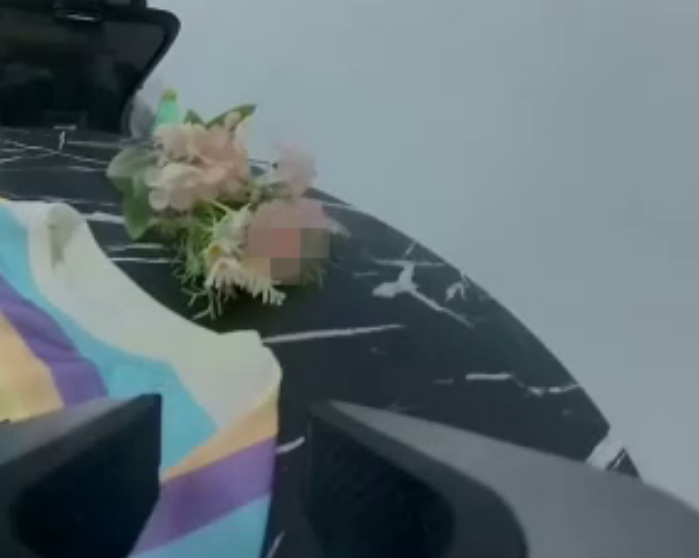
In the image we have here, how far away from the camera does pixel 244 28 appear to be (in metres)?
0.872

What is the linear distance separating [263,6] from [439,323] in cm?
93.7

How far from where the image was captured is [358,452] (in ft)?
0.266

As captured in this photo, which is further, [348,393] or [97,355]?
[348,393]

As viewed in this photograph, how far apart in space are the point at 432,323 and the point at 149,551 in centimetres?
26.2

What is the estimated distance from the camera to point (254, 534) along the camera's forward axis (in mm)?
138

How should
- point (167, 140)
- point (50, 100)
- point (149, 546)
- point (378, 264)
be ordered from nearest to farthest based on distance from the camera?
1. point (149, 546)
2. point (167, 140)
3. point (378, 264)
4. point (50, 100)

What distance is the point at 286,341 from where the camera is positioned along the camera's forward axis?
0.801ft

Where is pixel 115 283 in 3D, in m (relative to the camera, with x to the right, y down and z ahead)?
(-0.147, 0.007, 0.207)

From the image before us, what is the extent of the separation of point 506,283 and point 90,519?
2.179ft

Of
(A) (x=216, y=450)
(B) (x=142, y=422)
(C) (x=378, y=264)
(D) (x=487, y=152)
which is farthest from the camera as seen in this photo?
(D) (x=487, y=152)

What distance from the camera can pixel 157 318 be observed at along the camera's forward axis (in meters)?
0.205

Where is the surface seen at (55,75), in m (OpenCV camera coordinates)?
(-0.691, -0.488, 0.629)

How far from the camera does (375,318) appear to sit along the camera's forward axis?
30.3 cm

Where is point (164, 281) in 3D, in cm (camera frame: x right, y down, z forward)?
(-12.6, 0.5, 23.7)

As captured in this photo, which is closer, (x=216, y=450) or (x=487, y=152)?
(x=216, y=450)

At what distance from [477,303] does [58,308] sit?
0.360 meters

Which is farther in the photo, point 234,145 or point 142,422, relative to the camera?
point 234,145

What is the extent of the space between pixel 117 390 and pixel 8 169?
28.6 cm

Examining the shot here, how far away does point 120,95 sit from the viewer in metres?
0.815

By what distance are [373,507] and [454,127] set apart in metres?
0.657

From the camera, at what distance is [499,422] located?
26.1 centimetres

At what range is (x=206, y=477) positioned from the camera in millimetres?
148
